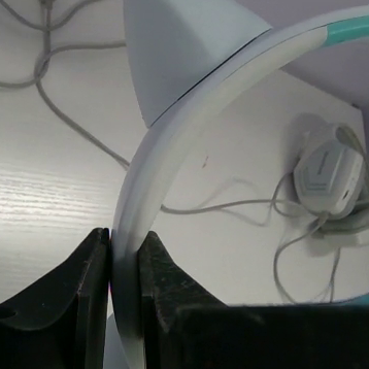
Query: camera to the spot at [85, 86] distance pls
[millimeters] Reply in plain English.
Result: The spot at [85, 86] appears at a camera distance of 406 mm.
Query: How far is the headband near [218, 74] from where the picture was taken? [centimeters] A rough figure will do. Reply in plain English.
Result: In this image, the depth of the headband near [218, 74] is roughly 11 cm.
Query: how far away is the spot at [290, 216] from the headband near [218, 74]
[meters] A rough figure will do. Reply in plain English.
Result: Measured in 3D, the distance from the headband near [218, 74] to the spot at [290, 216] is 0.53 m.
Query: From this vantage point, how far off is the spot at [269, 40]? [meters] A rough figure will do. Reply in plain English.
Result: The range from the camera to the spot at [269, 40] is 0.12 m.
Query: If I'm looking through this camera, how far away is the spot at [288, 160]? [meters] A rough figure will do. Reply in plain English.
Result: In camera coordinates, the spot at [288, 160] has a depth of 0.64 m.
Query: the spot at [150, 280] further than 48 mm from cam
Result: Yes.
